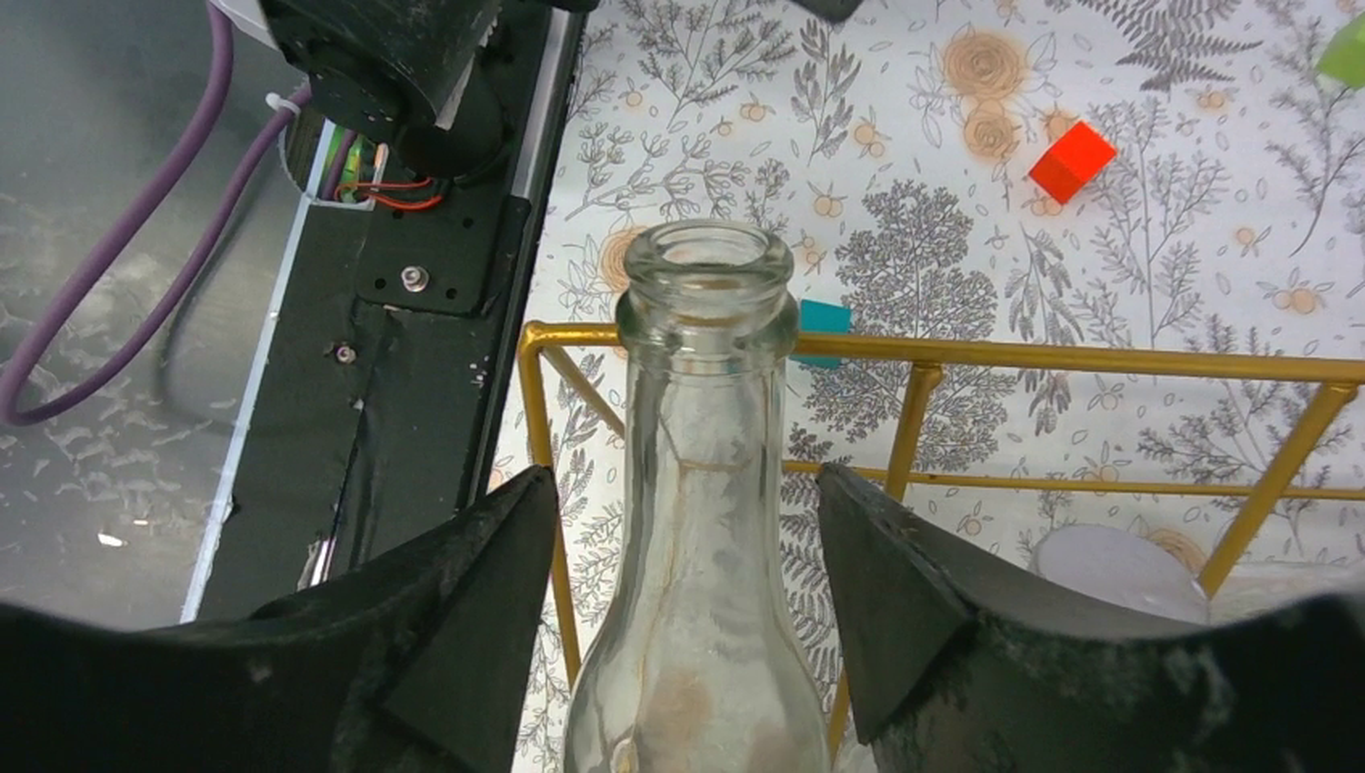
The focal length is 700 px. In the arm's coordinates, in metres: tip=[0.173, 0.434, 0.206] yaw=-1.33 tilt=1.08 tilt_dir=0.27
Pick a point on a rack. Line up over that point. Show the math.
Rack: at (1333, 387)
Where the gripper would land: (685, 479)
Gap right in the picture ~ 0.133 m
Gap up in the picture ~ 0.017 m
Picture right, in the arm's axes = (cos(yaw), sin(yaw)) = (cos(-1.33), sin(-1.33)) = (0.238, -0.971)
Picture up, in the arm's axes = (-sin(yaw), cos(yaw)) = (0.971, 0.238)
Move = gap right * picture right + gap up * picture up = 0.133 * (0.238, -0.971) + 0.017 * (0.971, 0.238) = (0.048, -0.125) m
New position = tip + move = (0.173, 0.434) + (0.048, -0.125) = (0.221, 0.309) m
Length of the move = sqrt(0.048**2 + (-0.125)**2) = 0.134 m
Already lined up (within 0.02 m)? 0.134 >= 0.02, so no
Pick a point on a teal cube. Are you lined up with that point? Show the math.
Teal cube: at (826, 314)
Where the gripper would land: (685, 479)
Gap right in the picture ~ 0.058 m
Gap up in the picture ~ 0.094 m
Picture right, in the arm's axes = (cos(yaw), sin(yaw)) = (cos(-1.33), sin(-1.33)) = (0.238, -0.971)
Picture up, in the arm's axes = (-sin(yaw), cos(yaw)) = (0.971, 0.238)
Move = gap right * picture right + gap up * picture up = 0.058 * (0.238, -0.971) + 0.094 * (0.971, 0.238) = (0.105, -0.034) m
New position = tip + move = (0.173, 0.434) + (0.105, -0.034) = (0.278, 0.400) m
Length of the move = sqrt(0.105**2 + (-0.034)**2) = 0.110 m
Lined up (within 0.02 m)? 0.110 >= 0.02, so no
